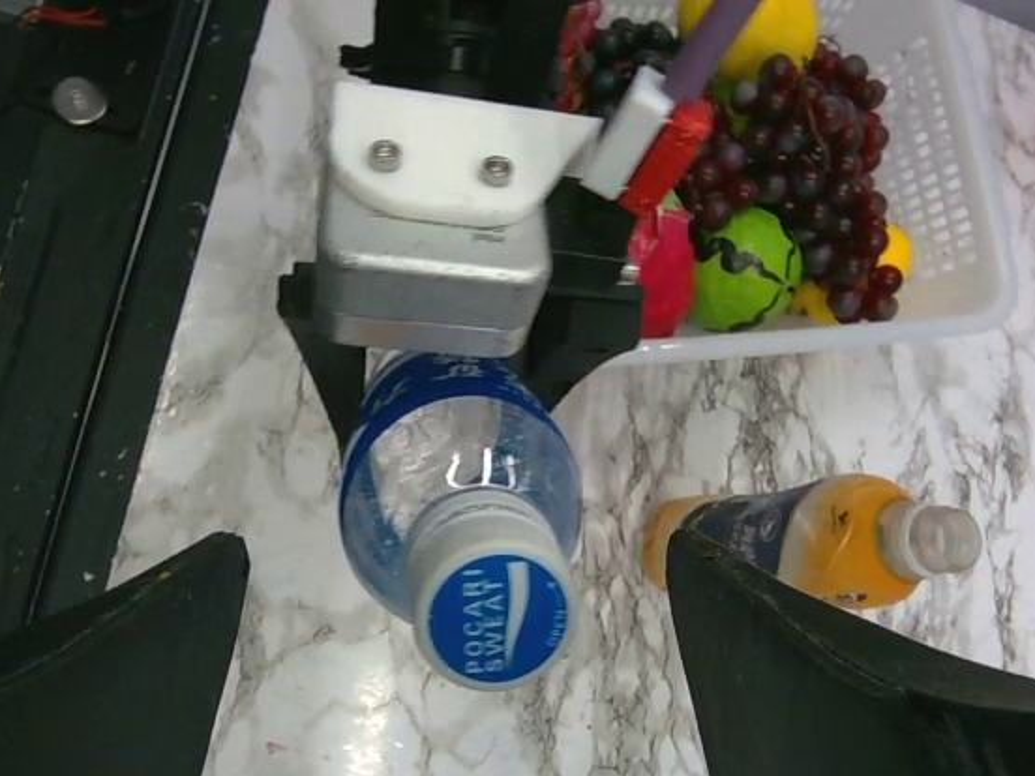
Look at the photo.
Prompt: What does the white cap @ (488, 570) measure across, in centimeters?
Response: 2.7 cm.

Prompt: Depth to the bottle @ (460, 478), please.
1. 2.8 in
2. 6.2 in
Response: 2. 6.2 in

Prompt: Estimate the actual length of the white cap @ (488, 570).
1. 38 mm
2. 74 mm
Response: 1. 38 mm

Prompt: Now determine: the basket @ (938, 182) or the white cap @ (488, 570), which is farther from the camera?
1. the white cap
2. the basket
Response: 2. the basket

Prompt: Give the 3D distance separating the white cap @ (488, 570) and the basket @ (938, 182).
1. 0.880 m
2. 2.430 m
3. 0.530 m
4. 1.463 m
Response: 3. 0.530 m

